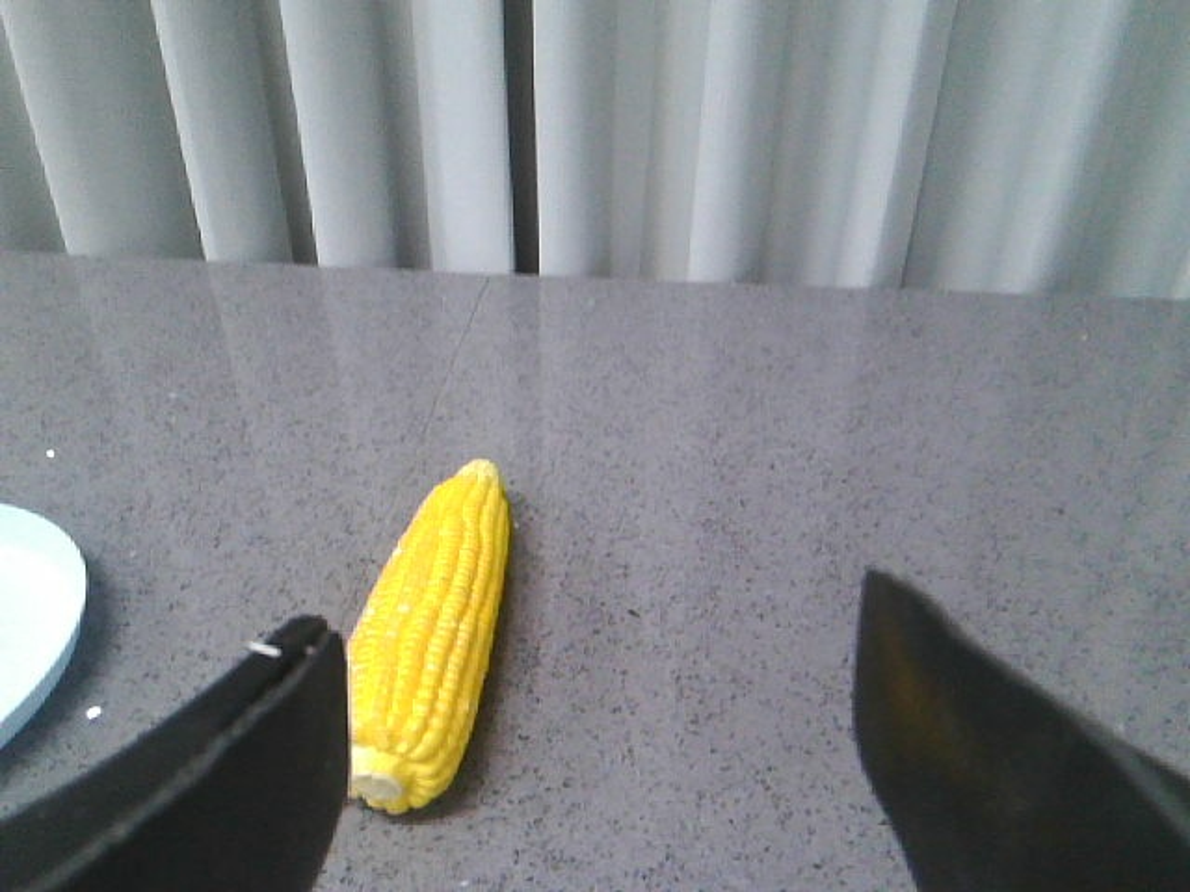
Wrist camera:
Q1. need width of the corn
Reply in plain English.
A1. Around 5.1cm, I'd say.

